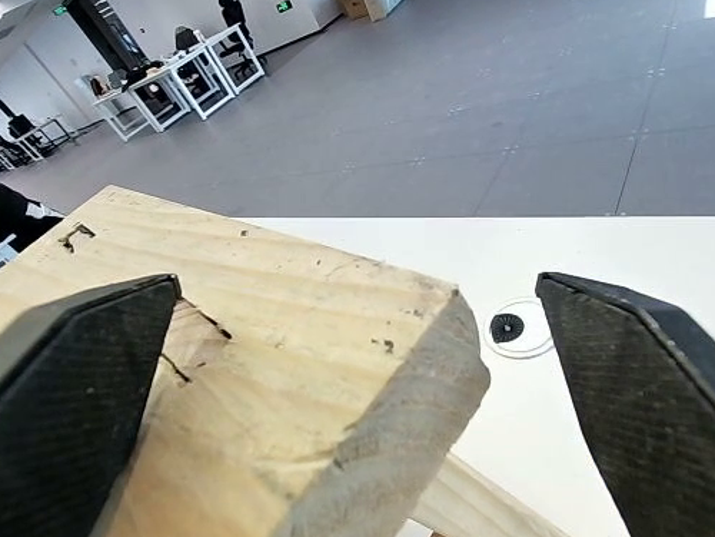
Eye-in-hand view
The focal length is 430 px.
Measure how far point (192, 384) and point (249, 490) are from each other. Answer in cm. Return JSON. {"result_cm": 3.1}
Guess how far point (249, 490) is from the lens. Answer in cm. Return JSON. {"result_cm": 6.8}
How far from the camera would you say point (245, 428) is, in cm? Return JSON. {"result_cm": 7.7}
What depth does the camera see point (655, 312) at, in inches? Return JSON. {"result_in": 2.6}
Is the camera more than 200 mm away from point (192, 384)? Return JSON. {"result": false}
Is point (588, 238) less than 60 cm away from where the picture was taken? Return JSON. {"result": true}
